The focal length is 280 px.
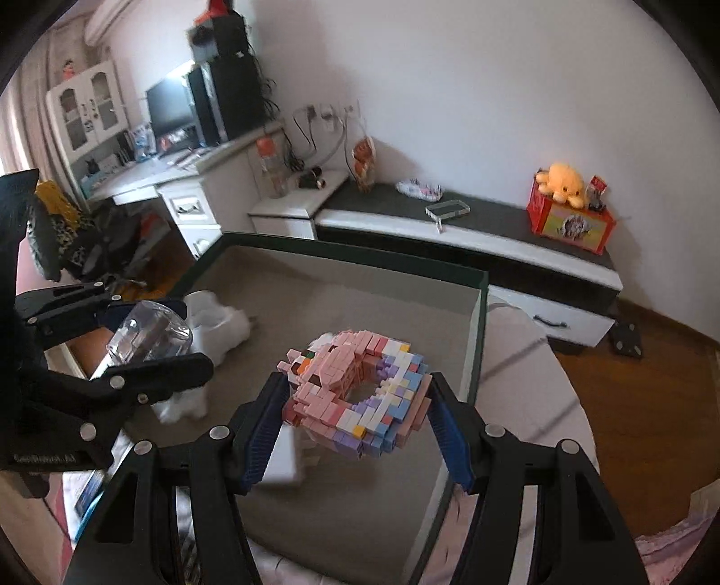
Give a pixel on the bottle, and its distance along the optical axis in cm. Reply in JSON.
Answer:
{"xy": [149, 333], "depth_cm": 11.5}

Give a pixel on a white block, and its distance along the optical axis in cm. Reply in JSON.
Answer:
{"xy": [283, 455], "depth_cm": 15.5}

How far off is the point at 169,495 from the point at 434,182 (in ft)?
3.986

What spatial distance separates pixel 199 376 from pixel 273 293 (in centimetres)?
17.9

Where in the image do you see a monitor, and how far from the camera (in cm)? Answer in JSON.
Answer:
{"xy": [176, 107], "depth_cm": 91.3}

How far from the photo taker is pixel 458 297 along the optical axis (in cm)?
23.0

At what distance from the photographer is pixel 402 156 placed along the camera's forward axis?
1010mm

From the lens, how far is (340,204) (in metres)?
1.024

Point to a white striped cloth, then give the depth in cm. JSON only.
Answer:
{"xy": [526, 360], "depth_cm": 20.3}

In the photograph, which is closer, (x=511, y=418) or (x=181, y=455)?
(x=181, y=455)

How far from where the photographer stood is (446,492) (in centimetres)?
11.3

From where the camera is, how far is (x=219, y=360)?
8.64 inches

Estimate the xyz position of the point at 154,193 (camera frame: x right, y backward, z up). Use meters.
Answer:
(-0.836, -0.864, 0.479)

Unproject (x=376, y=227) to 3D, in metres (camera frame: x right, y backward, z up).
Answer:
(0.076, -0.897, 0.271)

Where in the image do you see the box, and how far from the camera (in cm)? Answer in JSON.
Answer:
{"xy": [351, 261], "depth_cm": 25.0}

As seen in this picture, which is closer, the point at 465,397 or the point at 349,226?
the point at 465,397

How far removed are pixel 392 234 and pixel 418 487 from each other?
81.7 centimetres

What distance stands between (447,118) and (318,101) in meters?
0.535

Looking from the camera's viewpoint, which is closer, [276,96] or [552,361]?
[552,361]

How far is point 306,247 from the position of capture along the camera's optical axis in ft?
0.848

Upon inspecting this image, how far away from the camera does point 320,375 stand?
0.318 feet

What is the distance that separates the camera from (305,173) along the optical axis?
109.5 centimetres
